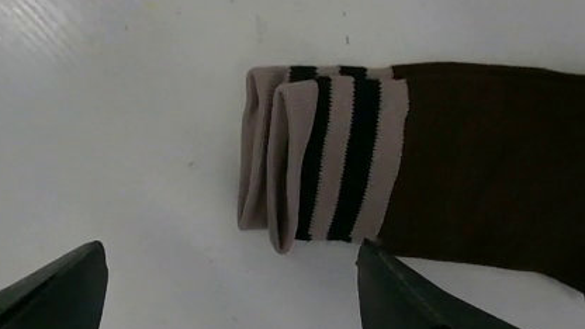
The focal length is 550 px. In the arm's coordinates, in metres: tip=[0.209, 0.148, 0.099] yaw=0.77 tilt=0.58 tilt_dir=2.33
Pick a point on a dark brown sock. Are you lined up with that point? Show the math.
Dark brown sock: pixel (536, 169)
Where the gripper would land: (237, 170)
Gap right in the image ≈ 0.124 m
Gap up in the image ≈ 0.002 m
Image right, in the arm's axes = (cos(yaw), sin(yaw)) = (cos(0.77), sin(0.77)) = (0.718, 0.696)
Image up, in the arm's axes = (-sin(yaw), cos(yaw)) = (-0.696, 0.718)
Move = gap right * image right + gap up * image up = 0.124 * (0.718, 0.696) + 0.002 * (-0.696, 0.718) = (0.088, 0.088) m
Goal = tip + move = (0.209, 0.148) + (0.088, 0.088) = (0.297, 0.236) m
Length of the move = sqrt(0.088^2 + 0.088^2) = 0.124 m
Lined up (within 0.02 m)? 0.124 >= 0.02, so no
